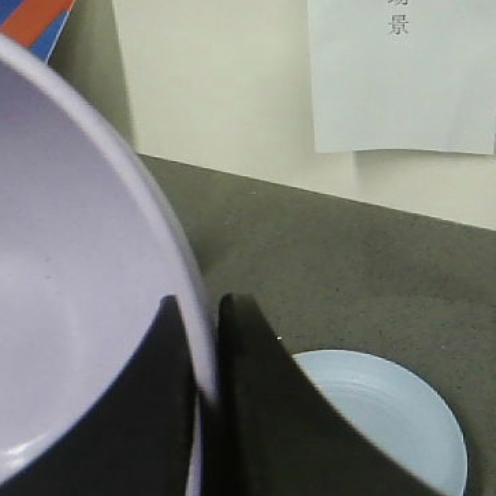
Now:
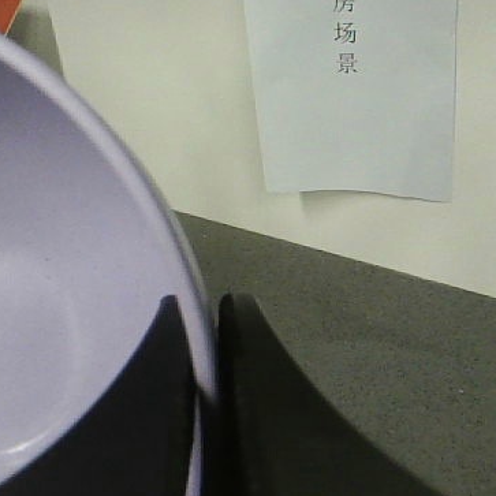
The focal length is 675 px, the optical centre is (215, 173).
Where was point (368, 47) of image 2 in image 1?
[419, 8]
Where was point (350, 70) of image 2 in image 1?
[401, 31]
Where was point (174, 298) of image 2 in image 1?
on the gripper
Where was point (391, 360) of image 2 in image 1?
[438, 291]
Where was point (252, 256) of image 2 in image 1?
[300, 209]
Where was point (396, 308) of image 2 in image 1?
[440, 249]
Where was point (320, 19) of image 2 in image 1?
out of view
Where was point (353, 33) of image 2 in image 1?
out of view
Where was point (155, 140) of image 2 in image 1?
[207, 104]
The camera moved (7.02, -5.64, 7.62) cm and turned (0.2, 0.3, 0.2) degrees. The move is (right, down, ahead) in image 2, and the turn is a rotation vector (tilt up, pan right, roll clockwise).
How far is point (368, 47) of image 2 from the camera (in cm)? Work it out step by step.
Same point in image 1: (419, 8)
Lens distortion: small
Corrected for the turn = (419, 8) rotated by (-0.2, -0.3, -0.2) degrees = (414, 10)
Parallax in x = 414 - 368 = 46 px
Pixels from centre = 414 - 215 = 199 px
Depth = (focal length * move right - pixels from centre * move ahead) / parallax = (675 * 7.02 - 199 * 7.62) / 46 = (4738.5 - 1516.38) / 46 = 3222.12 / 46 = 70.0 cm
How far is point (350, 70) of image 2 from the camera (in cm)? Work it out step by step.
Same point in image 1: (401, 31)
Lens distortion: small
Corrected for the turn = (401, 31) rotated by (-0.2, -0.3, -0.2) degrees = (397, 33)
Parallax in x = 397 - 350 = 47 px
Pixels from centre = 397 - 215 = 182 px
Depth = (focal length * move right - pixels from centre * move ahead) / parallax = (675 * 7.02 - 182 * 7.62) / 47 = (4738.5 - 1386.84) / 47 = 3351.66 / 47 = 71.3 cm
